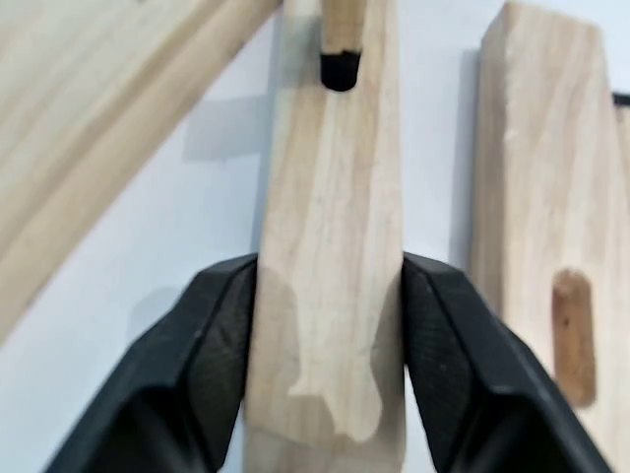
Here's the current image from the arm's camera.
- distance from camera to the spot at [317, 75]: 103 millimeters
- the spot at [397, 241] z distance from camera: 89 millimeters
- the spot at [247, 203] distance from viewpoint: 110 millimeters
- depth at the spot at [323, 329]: 81 millimeters
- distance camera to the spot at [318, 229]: 90 millimeters
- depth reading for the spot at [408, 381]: 88 millimeters
